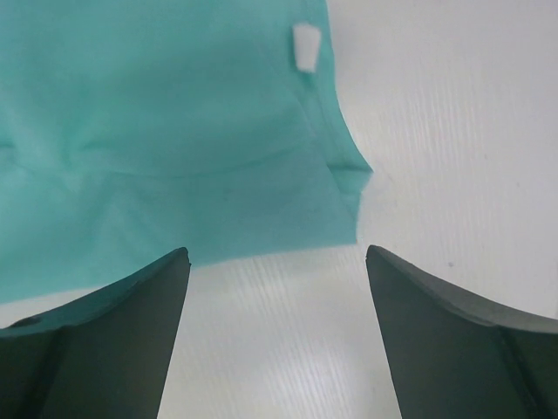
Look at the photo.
Measured against the teal-green t-shirt near (174, 131), the white tag falls to the right in the image.
Along the image's vertical axis, the white tag is displaced from the teal-green t-shirt near (174, 131) in this direction: up.
